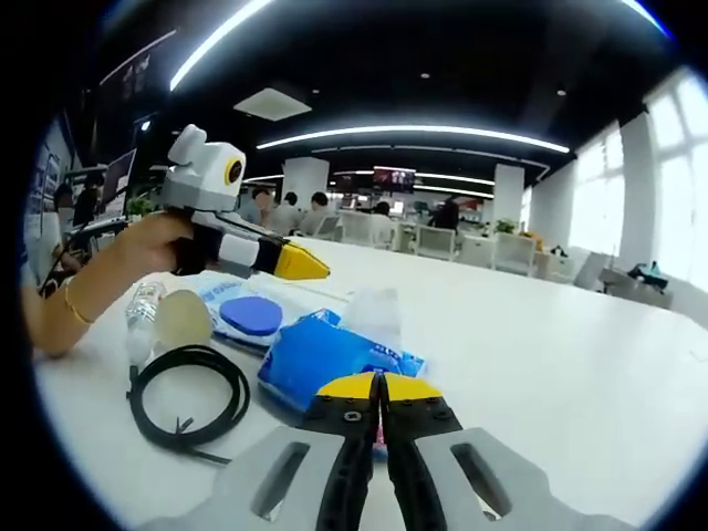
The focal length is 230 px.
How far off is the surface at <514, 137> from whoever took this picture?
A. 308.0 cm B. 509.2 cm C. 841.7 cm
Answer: A. 308.0 cm
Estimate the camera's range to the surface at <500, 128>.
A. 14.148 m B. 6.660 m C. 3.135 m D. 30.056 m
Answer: C. 3.135 m
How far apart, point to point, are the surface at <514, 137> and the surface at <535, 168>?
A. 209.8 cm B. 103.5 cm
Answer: A. 209.8 cm
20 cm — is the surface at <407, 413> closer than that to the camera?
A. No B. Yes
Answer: B. Yes
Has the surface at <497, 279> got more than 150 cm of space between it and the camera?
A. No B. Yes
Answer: A. No
